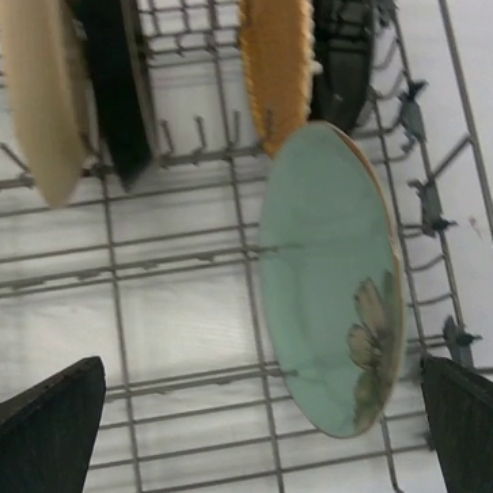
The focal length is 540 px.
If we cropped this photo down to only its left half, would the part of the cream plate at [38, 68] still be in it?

Yes.

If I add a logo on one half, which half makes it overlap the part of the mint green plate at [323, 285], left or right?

Right.

